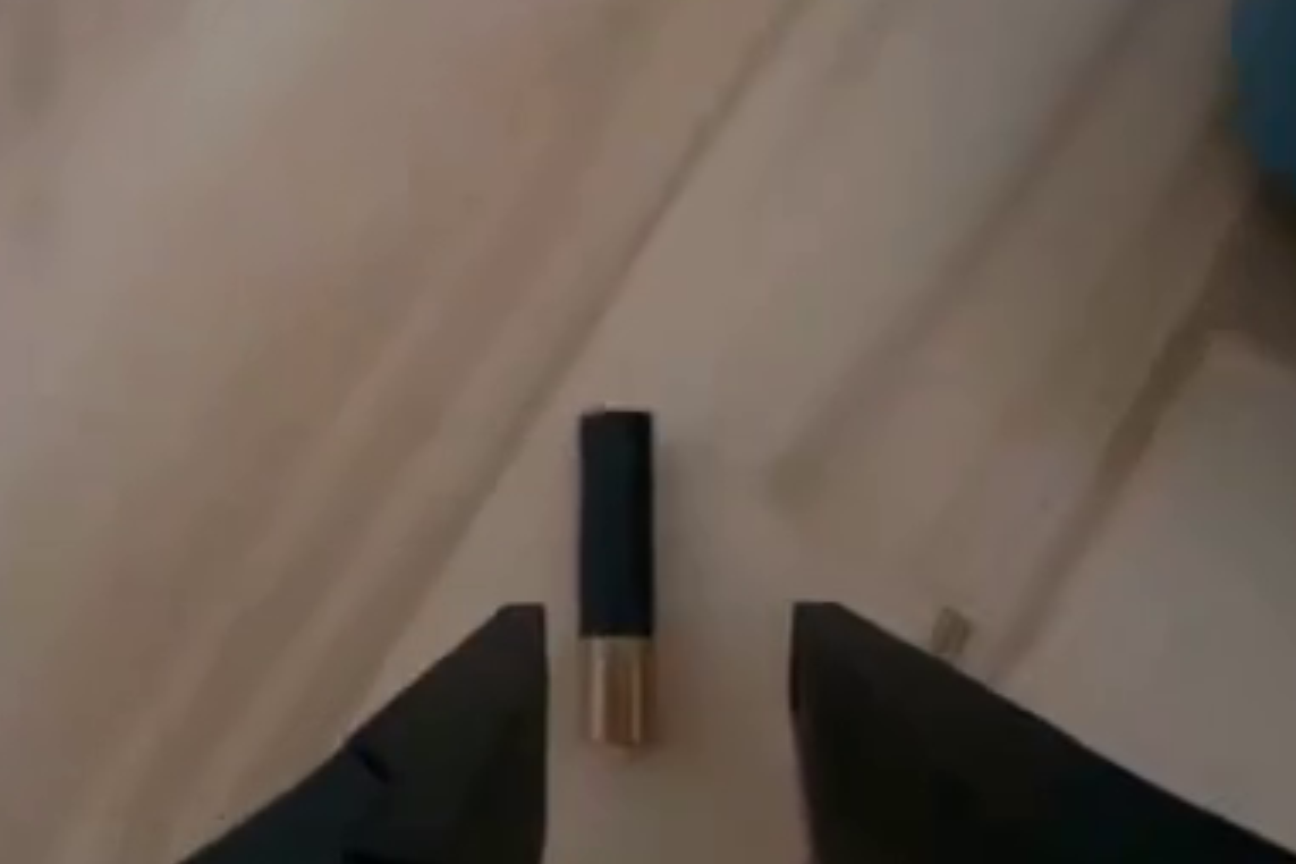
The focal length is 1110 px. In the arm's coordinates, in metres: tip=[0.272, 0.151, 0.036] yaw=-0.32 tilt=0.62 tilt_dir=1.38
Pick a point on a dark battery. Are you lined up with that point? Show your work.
Dark battery: pixel (620, 535)
Going straight down, the gripper lands at: (663, 679)
Error right in the image ≈ -0.005 m
Error up in the image ≈ 0.017 m
Image right, in the arm's axes = (cos(yaw), sin(yaw)) = (cos(-0.32), sin(-0.32)) = (0.949, -0.315)
Image up, in the arm's axes = (-sin(yaw), cos(yaw)) = (0.315, 0.949)
Move = error right × image right + error up × image up = -0.005 × (0.949, -0.315) + 0.017 × (0.315, 0.949) = (0.001, 0.018) m
Target = tip + move = (0.272, 0.151) + (0.001, 0.018) = (0.273, 0.169) m
Distance to move = √(0.001² + 0.018²) = 0.018 m
Lined up (within 0.02 m)? 0.018 < 0.02, so yes
